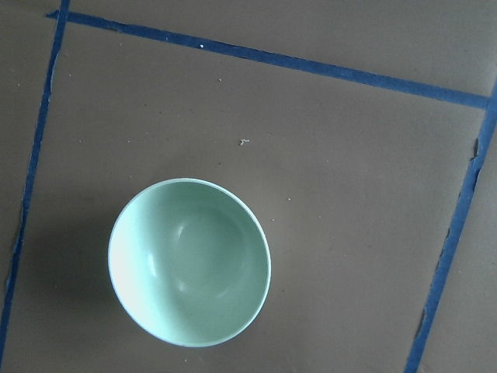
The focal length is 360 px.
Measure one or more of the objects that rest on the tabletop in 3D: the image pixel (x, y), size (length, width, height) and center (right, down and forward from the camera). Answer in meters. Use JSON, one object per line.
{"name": "light green bowl", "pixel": [189, 261], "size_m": [0.132, 0.130, 0.050], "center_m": [-0.046, 0.060, 0.314]}

